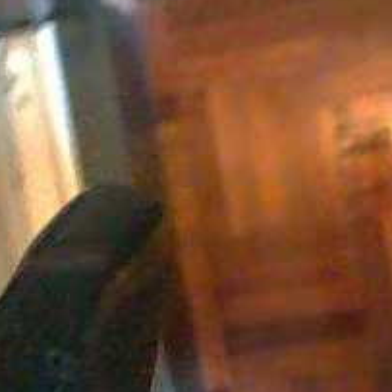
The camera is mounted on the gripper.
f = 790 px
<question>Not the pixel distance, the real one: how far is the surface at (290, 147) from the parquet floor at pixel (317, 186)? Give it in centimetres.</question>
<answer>I'd say 3.9 cm.</answer>
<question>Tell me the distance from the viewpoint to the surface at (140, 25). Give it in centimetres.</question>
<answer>67.6 cm, roughly.</answer>
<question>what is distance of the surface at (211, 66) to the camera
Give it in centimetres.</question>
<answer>66.5 cm or so.</answer>
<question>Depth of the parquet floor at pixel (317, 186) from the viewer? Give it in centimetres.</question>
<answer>65.1 cm or so.</answer>
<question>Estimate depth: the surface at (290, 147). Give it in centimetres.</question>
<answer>Approximately 65.5 cm.</answer>
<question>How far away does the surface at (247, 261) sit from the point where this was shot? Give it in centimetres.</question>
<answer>Its depth is about 67.1 cm.</answer>
